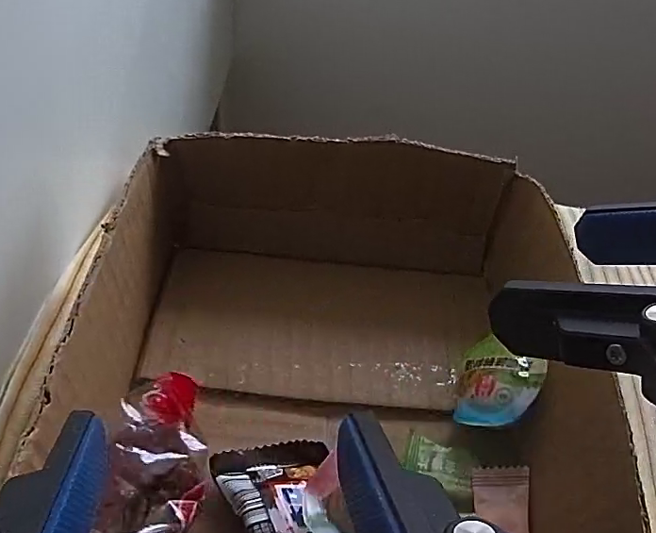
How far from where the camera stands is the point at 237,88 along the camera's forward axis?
28.55 inches

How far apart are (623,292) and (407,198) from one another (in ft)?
0.481

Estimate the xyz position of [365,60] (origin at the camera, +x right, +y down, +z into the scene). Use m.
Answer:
(0.053, -0.255, 0.694)

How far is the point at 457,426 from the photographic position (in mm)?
215

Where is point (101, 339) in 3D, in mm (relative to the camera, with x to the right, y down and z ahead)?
(-74, 24, 178)

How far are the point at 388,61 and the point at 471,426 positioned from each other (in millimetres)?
574

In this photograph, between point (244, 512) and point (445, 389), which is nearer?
point (244, 512)

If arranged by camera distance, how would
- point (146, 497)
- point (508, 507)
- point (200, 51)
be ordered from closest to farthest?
1. point (146, 497)
2. point (508, 507)
3. point (200, 51)

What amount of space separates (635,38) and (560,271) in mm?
618

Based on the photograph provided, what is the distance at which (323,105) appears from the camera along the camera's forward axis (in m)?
0.738

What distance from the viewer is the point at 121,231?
19.5cm

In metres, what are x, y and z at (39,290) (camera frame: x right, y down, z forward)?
(-0.119, 0.010, 0.219)

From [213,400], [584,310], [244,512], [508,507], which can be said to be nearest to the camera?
[584,310]

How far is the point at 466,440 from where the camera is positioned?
8.31 inches

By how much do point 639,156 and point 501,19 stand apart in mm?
308

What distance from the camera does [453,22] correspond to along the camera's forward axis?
65.1 cm

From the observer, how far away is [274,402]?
8.45 inches

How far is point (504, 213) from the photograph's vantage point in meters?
0.251

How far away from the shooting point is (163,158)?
0.232 metres

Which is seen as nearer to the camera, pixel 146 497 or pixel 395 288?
pixel 146 497

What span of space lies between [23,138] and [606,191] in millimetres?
828

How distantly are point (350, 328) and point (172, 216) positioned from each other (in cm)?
9.2

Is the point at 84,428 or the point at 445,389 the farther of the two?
the point at 445,389
